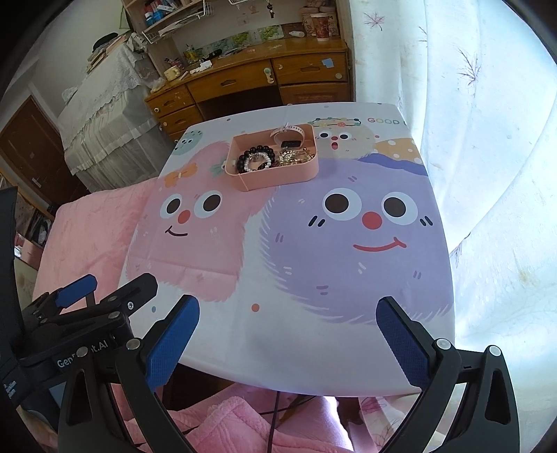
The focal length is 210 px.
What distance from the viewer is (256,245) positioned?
1.150ft

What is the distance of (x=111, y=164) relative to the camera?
48.82 inches

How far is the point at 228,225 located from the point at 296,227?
0.127m

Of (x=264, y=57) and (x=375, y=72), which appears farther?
(x=264, y=57)

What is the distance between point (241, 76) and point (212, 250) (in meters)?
0.936

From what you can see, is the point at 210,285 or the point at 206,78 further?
the point at 206,78

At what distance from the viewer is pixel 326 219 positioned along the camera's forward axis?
0.346 meters

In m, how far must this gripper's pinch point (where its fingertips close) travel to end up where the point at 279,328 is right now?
0.180

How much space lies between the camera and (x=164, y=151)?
4.200ft

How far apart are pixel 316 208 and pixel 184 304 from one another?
0.295 m

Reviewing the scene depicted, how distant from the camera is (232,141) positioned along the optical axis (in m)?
0.422

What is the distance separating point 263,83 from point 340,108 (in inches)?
24.06

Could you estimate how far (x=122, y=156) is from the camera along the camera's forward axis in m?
1.208

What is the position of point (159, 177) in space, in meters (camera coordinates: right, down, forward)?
(-0.366, -0.177, 0.514)

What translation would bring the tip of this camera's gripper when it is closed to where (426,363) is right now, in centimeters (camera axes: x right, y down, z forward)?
(5.1, 1.0, -7.2)

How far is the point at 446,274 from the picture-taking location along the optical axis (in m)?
0.261

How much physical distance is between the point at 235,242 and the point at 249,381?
0.229 m

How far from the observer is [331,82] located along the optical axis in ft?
2.611

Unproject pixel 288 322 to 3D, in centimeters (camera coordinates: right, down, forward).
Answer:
(0.0, 11.7, 28.6)

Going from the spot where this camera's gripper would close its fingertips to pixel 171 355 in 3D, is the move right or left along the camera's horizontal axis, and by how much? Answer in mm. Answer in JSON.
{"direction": "left", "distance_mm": 51}

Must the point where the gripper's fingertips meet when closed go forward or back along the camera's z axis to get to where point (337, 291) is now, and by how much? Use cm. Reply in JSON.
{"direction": "forward", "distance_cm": 16.2}

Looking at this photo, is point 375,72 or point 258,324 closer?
point 258,324

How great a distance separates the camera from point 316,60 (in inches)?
27.51

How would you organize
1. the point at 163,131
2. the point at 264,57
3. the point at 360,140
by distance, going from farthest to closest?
the point at 163,131
the point at 264,57
the point at 360,140

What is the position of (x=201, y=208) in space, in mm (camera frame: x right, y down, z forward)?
(-179, -65, 416)

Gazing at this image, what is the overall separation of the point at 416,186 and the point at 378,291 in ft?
0.701

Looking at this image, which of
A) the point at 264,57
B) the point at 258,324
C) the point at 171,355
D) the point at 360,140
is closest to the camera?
the point at 171,355
